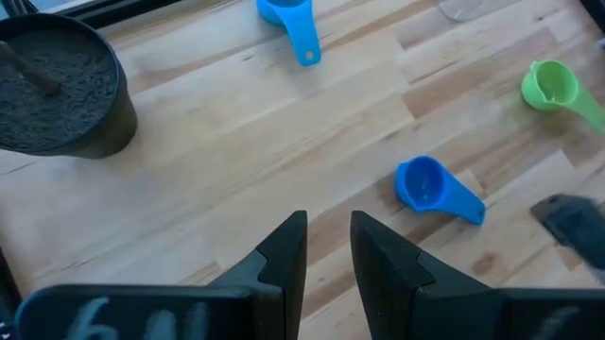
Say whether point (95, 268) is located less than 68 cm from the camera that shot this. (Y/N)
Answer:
Y
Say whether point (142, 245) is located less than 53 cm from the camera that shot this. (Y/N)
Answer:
Y
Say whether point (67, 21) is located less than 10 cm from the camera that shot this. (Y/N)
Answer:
N
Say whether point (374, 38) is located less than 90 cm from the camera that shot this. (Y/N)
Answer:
Y
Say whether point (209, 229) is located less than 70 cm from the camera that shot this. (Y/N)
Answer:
Y
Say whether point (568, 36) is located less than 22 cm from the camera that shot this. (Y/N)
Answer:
N
